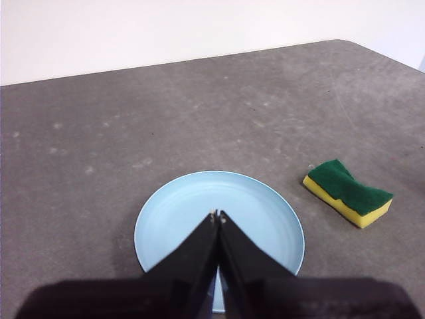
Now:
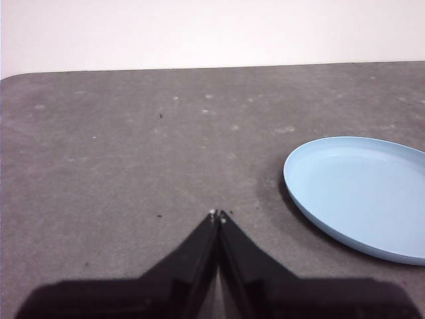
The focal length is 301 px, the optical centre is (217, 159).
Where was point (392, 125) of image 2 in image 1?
[239, 140]
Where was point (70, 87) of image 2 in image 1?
out of view
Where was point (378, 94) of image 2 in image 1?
[229, 99]
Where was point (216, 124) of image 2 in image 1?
[68, 169]
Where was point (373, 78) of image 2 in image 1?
[226, 77]
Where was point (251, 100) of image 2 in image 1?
[106, 124]
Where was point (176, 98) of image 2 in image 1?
[17, 134]
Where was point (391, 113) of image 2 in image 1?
[238, 123]
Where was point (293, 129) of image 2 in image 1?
[150, 161]
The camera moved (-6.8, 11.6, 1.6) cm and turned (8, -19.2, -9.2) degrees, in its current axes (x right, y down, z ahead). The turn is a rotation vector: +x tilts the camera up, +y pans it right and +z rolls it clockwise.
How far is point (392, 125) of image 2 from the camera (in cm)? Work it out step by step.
Match in image 1: (239, 140)
Lens distortion: small
Without the rotation = (239, 140) rotated by (-8, 19.2, 9.2) degrees = (347, 195)
Parallax in y = 195 − 125 = 70 px
Pixels from centre = 195 − 159 = 36 px
Depth = (focal length × move down − pixels from centre × move ahead) ÷ parallax = (301 × 11.6 − 36 × 1.6) ÷ 70 = (3491.6 − 57.6) ÷ 70 = 3434 ÷ 70 = 49.1 cm
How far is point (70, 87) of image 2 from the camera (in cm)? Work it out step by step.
Match in image 1: out of view, so can't triangulate
Estimated depth ≈ 62.3 cm
